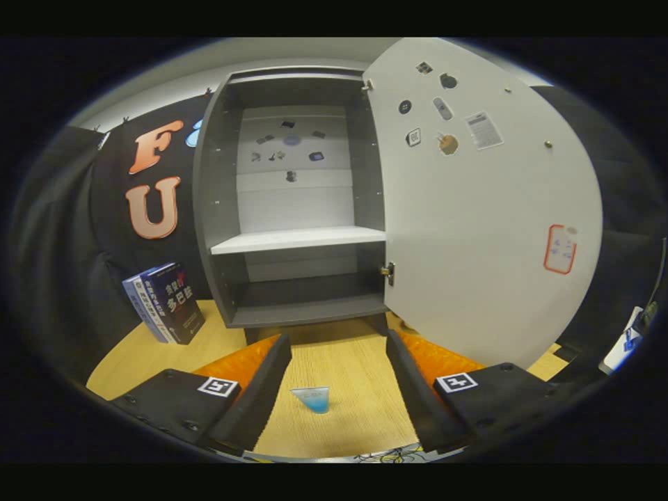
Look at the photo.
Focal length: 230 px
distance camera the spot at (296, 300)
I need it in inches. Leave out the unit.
20.3
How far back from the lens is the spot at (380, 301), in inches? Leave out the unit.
19.9
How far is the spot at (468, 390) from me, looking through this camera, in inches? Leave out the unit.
2.3
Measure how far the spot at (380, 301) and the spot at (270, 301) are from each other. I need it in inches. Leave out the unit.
10.2
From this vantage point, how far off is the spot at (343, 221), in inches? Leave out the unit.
28.7
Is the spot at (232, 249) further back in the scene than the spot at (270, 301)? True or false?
False
